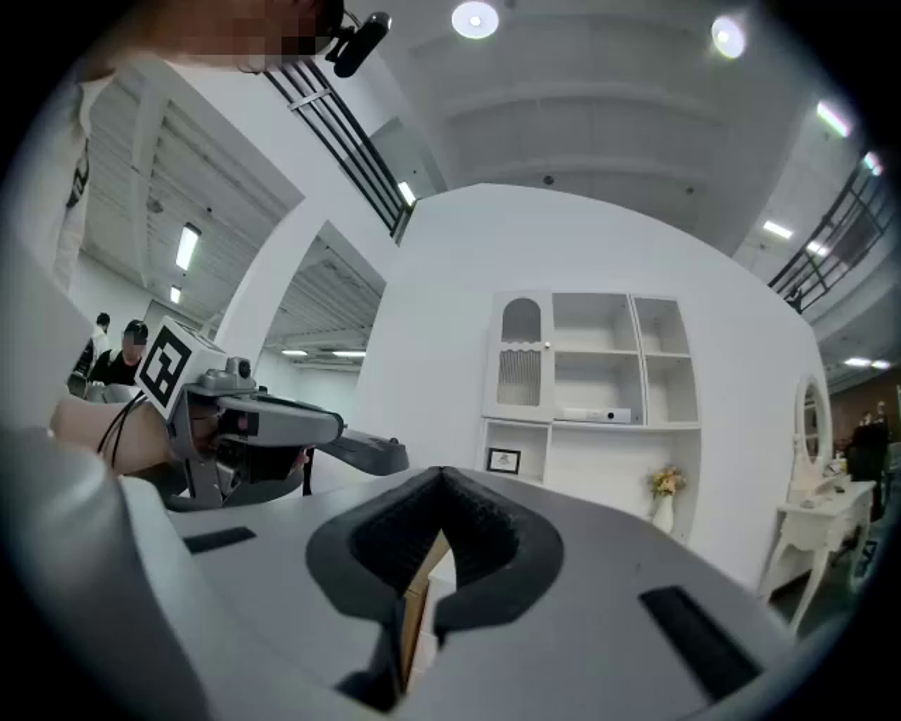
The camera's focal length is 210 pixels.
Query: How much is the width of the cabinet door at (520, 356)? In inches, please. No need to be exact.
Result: ~11 inches
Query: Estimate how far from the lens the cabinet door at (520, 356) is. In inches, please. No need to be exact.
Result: ~36 inches
